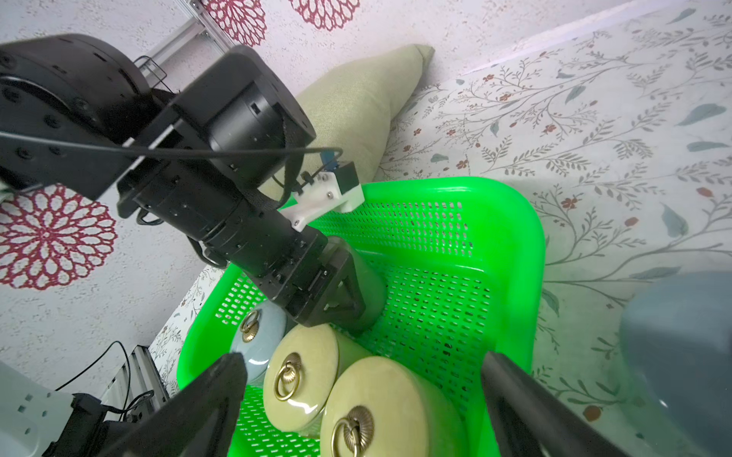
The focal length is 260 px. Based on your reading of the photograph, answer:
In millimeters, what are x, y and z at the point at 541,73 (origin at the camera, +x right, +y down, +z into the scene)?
(273, -215, 390)

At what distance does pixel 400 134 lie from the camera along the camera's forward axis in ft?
1.683

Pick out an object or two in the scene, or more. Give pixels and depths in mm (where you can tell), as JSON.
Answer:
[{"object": "grey canister", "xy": [681, 348]}, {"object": "tea canister", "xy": [369, 280], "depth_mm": 283}]

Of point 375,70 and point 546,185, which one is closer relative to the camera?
point 546,185

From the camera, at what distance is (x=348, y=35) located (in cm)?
58.4

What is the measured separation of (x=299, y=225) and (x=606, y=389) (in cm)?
25.4

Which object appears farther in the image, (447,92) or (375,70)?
(447,92)

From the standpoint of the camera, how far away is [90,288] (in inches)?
22.99

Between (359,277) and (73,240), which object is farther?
(73,240)

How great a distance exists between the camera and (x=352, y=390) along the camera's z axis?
0.174 metres

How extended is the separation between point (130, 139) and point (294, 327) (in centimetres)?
18.5

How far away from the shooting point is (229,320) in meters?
0.363

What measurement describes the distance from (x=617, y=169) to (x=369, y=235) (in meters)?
0.270

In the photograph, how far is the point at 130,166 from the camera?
0.142 metres

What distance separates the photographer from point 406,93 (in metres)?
0.503

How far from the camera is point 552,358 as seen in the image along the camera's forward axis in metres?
0.202

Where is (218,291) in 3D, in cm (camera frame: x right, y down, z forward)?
(-20.5, 8.9, 36.2)

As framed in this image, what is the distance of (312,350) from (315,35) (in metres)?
0.666
